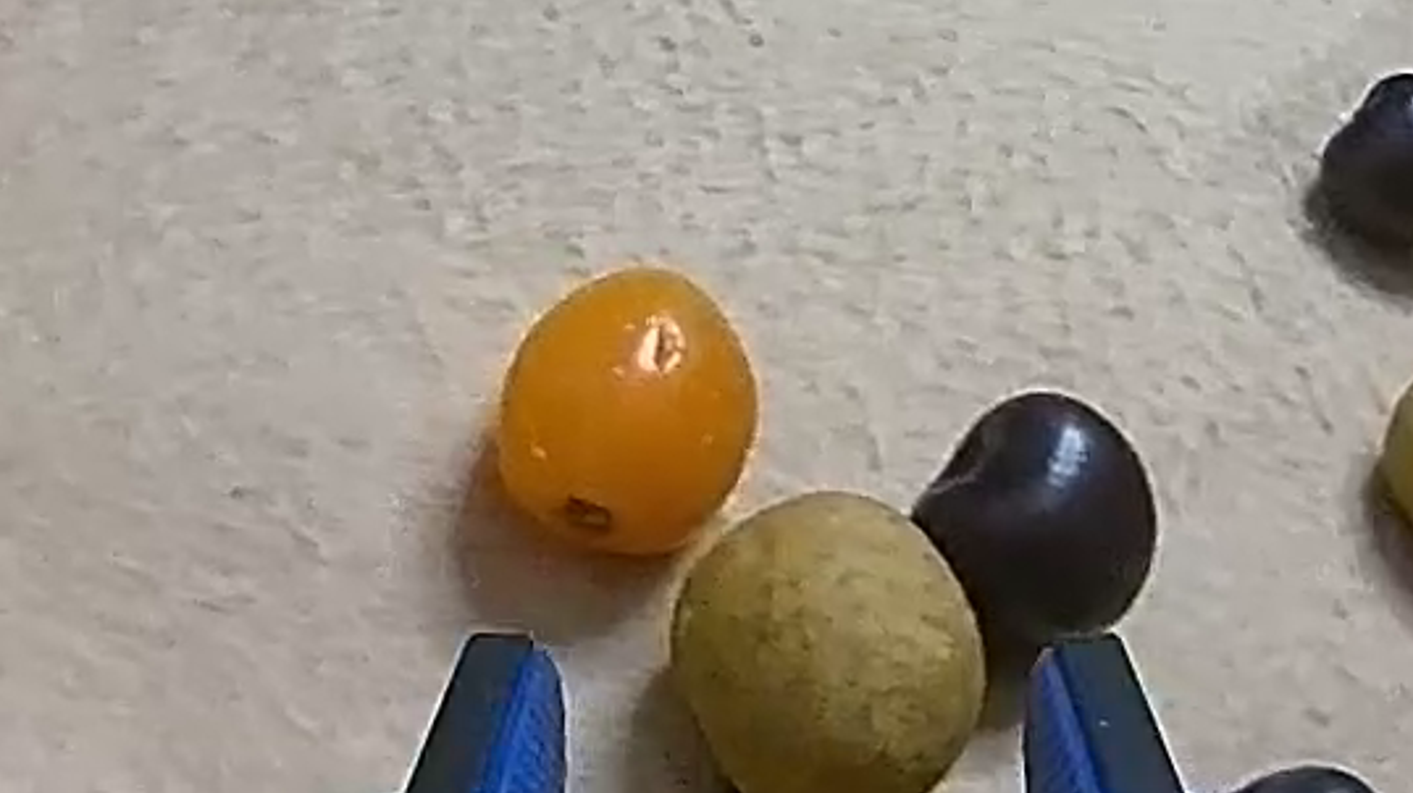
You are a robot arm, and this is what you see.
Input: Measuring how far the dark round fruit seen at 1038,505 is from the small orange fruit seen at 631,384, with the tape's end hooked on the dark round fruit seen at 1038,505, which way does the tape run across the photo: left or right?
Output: left
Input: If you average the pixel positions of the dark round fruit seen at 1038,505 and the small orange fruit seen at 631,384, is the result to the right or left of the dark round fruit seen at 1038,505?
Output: left
